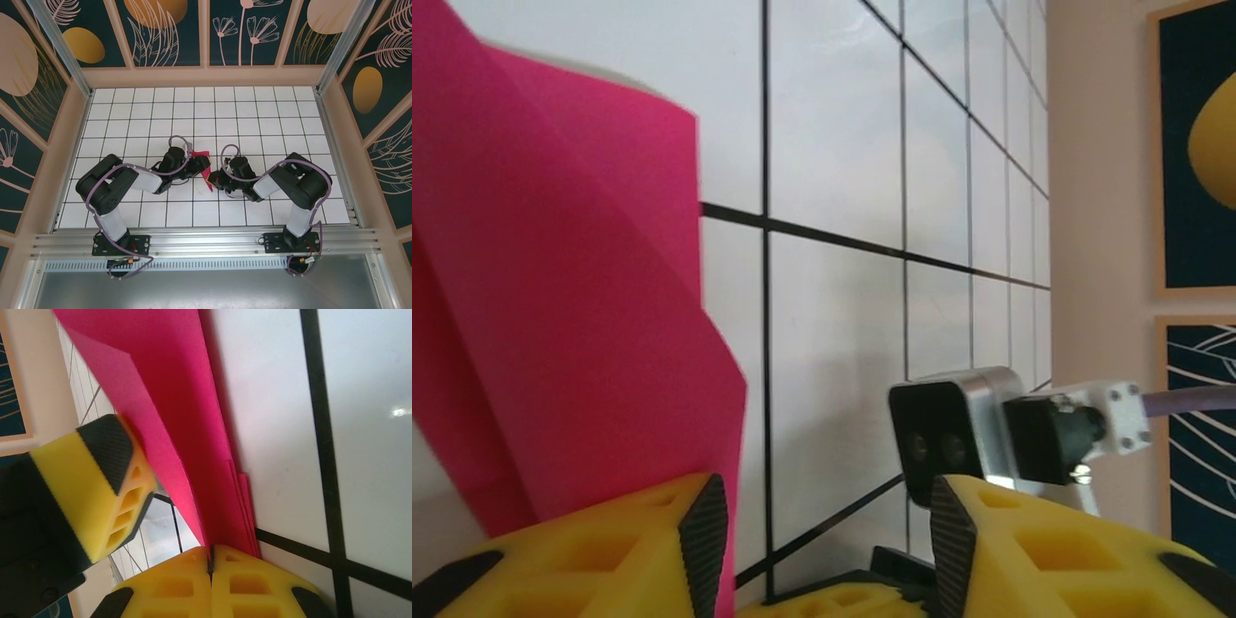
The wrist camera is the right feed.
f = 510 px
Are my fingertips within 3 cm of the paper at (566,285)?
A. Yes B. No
B

